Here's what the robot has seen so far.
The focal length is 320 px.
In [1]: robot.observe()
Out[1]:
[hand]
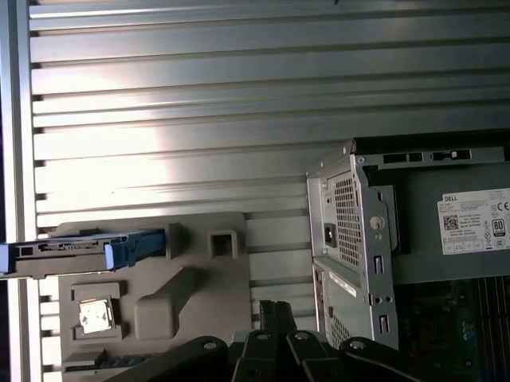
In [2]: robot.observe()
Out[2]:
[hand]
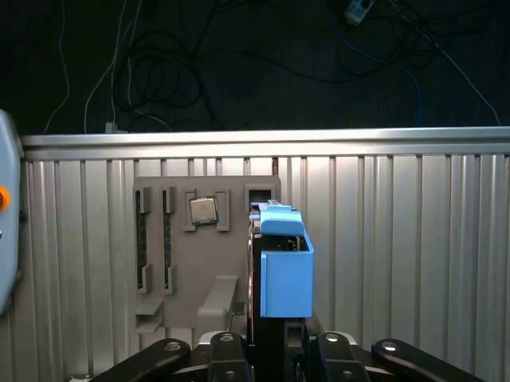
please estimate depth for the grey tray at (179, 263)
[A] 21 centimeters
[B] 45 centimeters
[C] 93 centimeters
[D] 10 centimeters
B
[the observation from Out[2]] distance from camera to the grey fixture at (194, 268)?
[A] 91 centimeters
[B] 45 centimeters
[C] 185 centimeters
B
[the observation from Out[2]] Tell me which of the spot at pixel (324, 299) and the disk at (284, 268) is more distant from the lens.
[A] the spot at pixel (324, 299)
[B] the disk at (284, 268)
A
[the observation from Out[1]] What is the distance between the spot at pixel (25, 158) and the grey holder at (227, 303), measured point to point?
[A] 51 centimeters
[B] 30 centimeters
B
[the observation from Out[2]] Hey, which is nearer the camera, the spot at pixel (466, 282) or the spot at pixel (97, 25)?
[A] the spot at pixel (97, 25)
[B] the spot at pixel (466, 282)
B
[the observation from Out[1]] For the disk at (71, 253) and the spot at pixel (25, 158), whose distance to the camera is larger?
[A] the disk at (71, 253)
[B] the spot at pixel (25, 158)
B
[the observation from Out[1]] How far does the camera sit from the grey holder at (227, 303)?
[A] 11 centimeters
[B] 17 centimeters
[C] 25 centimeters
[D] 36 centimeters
D
